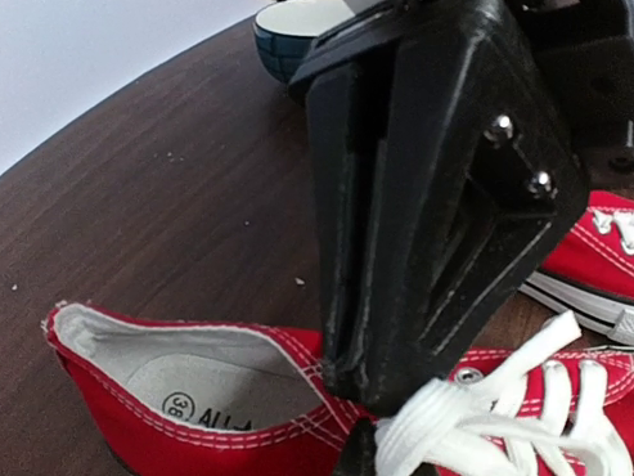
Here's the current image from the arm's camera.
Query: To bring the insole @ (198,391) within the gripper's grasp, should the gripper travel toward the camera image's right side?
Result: no
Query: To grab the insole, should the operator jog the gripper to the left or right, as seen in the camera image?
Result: left
